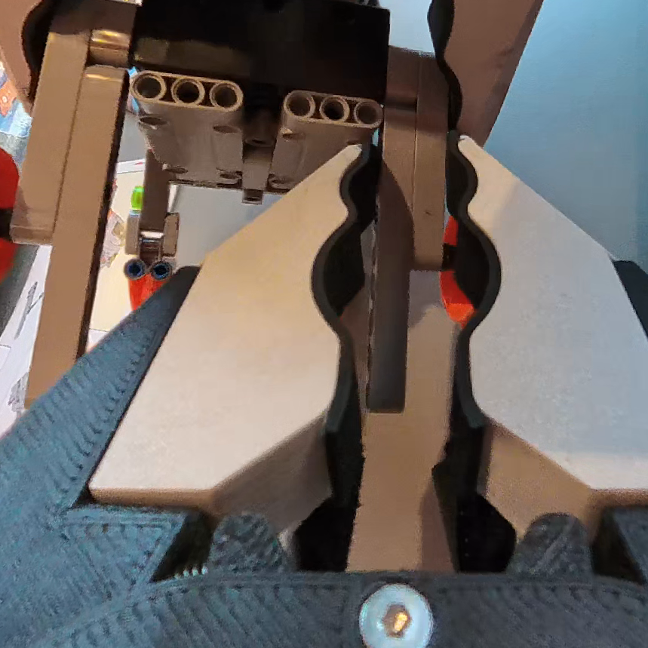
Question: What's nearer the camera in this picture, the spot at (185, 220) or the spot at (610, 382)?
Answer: spot at (610, 382)

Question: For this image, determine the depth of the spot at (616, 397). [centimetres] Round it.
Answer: 7

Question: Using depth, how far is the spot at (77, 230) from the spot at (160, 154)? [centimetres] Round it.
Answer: 4

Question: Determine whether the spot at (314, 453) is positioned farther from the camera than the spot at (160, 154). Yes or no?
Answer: no

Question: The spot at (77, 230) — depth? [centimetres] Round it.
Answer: 13

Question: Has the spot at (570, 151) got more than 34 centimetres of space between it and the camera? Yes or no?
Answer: no

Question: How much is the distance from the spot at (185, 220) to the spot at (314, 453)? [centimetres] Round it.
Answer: 26

